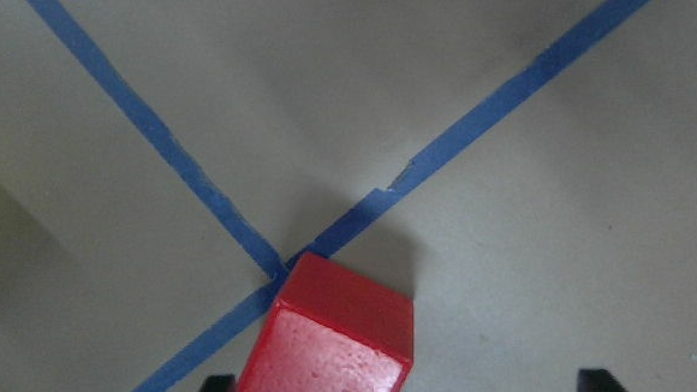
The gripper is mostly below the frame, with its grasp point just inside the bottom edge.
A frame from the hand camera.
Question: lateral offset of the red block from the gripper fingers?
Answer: 2.3 cm left.

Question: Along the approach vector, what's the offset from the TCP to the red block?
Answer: 2.1 cm.

